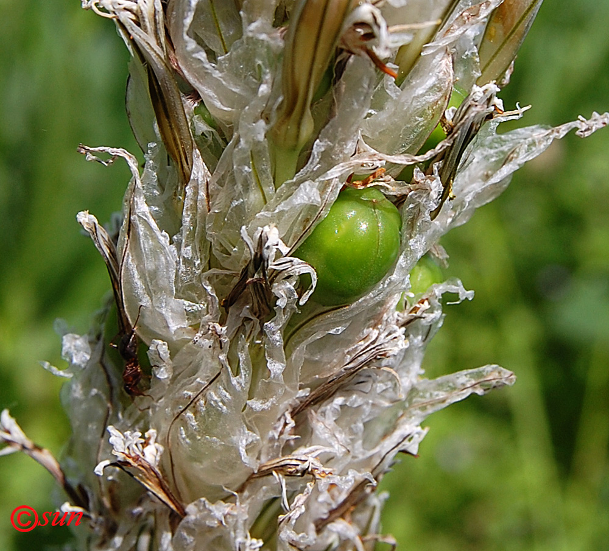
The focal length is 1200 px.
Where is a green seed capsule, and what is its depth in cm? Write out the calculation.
Pixel: (352, 246)
Edges: (322, 303), (380, 192)
Size in the image = √((380 - 322)² + (303 - 192)²) = 125 px
Physical size ≈ 1.1 cm
Distance from the camera = focal length × physical size / size in the image = 1200 × 1.1 / 125 = 10.6 cm
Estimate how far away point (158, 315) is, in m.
0.110
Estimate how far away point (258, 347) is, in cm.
11.0
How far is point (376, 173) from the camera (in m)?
0.107
